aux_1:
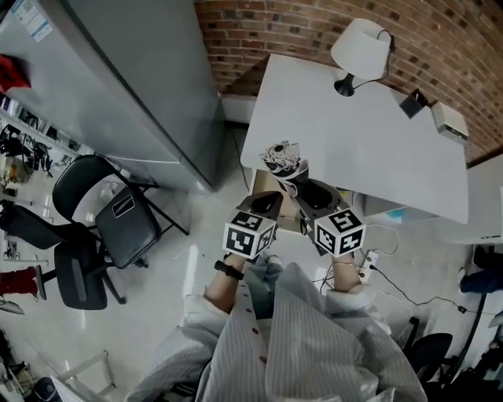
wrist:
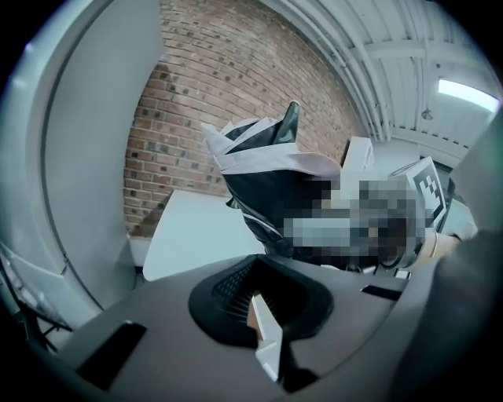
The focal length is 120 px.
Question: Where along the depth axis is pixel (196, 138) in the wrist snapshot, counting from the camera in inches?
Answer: ~24 inches

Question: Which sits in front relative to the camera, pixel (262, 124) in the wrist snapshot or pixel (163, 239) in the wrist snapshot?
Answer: pixel (262, 124) in the wrist snapshot

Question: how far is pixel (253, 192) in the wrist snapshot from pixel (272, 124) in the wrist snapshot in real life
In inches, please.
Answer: ~2 inches

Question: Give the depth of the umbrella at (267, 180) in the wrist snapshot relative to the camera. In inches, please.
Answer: ~4 inches

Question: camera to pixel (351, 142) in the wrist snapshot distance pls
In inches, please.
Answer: ~51 inches

